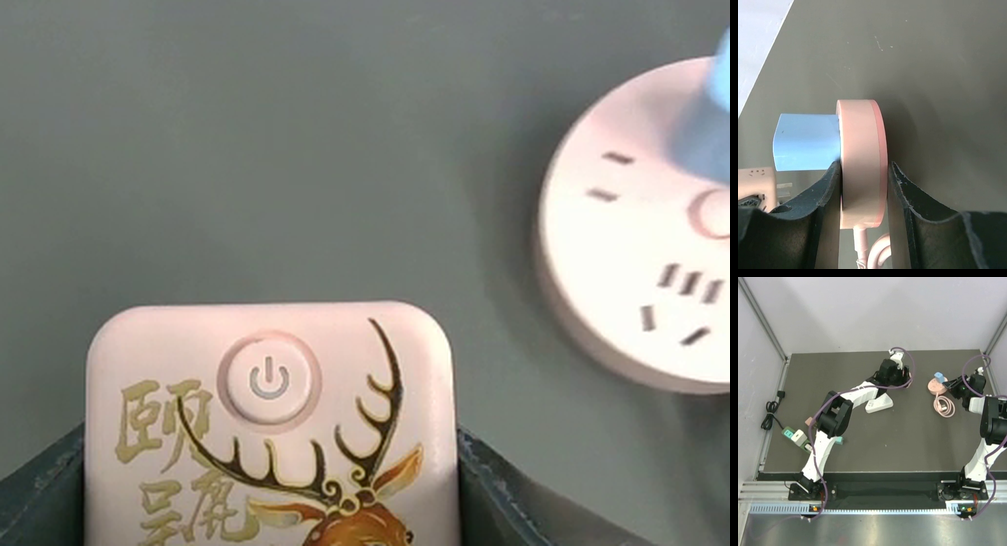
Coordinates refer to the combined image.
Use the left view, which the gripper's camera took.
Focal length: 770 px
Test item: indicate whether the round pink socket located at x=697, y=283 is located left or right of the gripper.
right
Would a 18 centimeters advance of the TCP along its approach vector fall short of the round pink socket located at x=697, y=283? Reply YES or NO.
NO
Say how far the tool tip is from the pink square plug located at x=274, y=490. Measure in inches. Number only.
1.7
